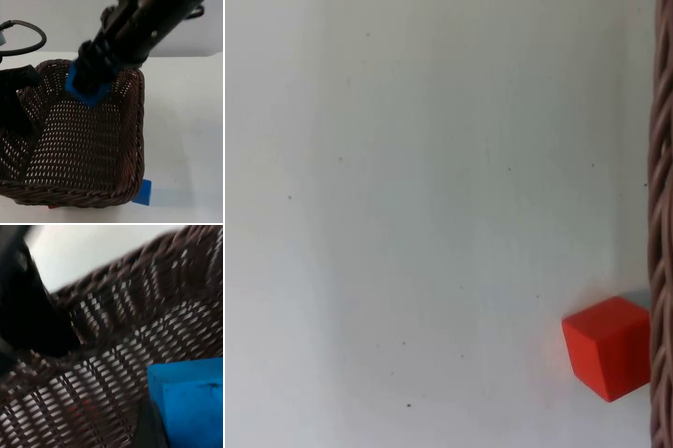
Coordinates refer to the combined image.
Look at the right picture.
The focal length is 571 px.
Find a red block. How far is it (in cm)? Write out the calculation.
Pixel: (610, 346)
Endpoints: (602, 299), (624, 394)
Apparent size = sqrt((624 - 602)^2 + (394 - 299)^2) = 98 px
Physical size ≈ 4.2 cm
Depth = focal length * physical size / apparent size = 571 * 4.2 / 98 = 24.5 cm
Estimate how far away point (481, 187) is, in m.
0.226
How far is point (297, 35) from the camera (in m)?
0.192
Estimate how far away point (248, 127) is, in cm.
19.0
